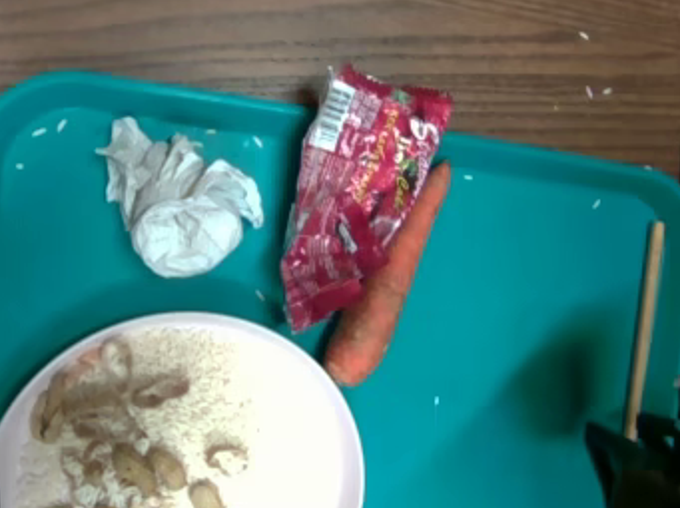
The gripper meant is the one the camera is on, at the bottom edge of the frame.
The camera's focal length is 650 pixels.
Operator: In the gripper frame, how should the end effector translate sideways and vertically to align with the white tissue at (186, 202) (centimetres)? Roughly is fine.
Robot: In the tool frame, pointing the fingers straight at the white tissue at (186, 202) calls for a shift of 5 centimetres left and 4 centimetres down.
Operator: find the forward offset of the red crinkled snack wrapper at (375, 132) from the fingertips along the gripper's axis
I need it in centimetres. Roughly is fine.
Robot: Depth-wise, along the approach, the red crinkled snack wrapper at (375, 132) lies in front of the fingers by 24 centimetres.
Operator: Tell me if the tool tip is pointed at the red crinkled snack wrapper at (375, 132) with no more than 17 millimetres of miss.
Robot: no
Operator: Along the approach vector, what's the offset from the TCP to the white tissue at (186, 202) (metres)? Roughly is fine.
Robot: In the pointing direction, the distance still to close between the jaws and the white tissue at (186, 202) is 0.21 metres.
